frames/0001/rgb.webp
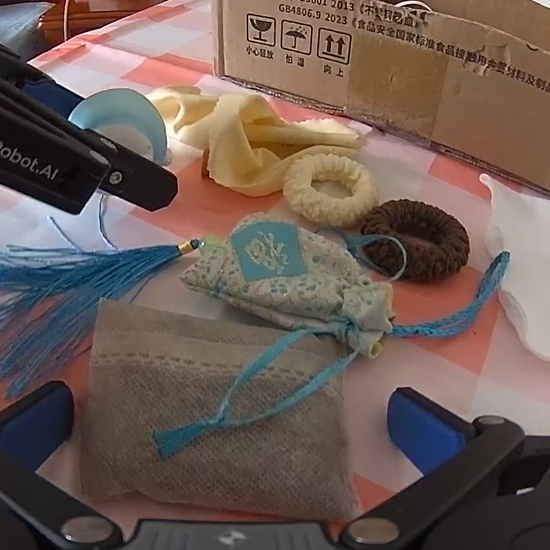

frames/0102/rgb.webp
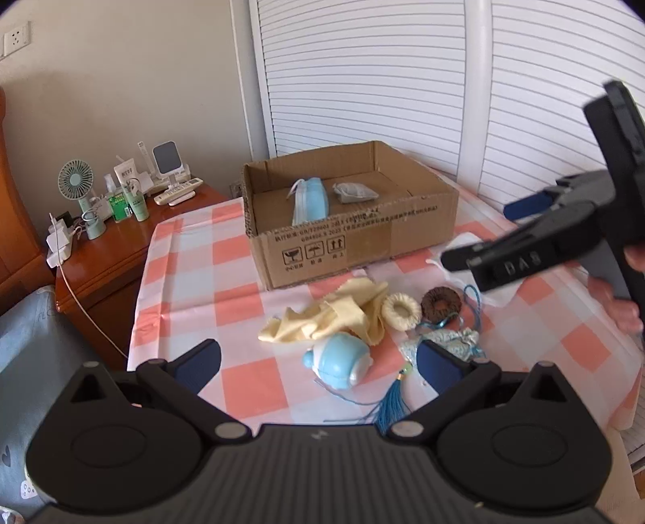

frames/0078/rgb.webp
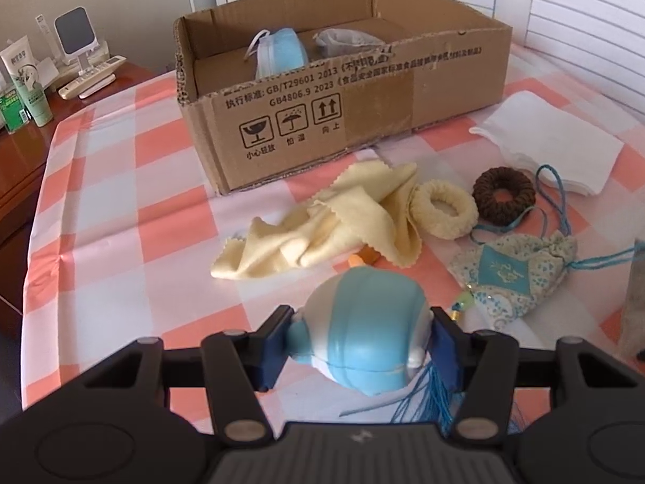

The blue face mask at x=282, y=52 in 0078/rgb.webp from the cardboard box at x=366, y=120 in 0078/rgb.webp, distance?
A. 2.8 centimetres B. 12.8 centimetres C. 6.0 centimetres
B
